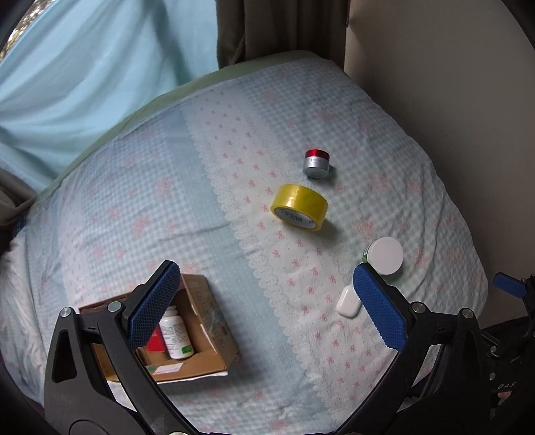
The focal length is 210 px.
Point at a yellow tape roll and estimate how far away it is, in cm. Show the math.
Position in the image: (298, 206)
Endpoints: (275, 196), (324, 216)
Size in pixels = sqrt((324 - 275)**2 + (216 - 196)**2) = 53 px
True size ~ 8.7 cm
Depth = focal length * true size / size in pixels = 210 * 8.7 / 53 = 34.5 cm
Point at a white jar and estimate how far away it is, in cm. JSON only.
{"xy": [171, 324], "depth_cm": 30.5}
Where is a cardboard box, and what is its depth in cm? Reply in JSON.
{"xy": [214, 345], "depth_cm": 24.2}
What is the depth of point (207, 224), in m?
0.402
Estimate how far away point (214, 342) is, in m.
0.246
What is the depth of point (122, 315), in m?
0.061
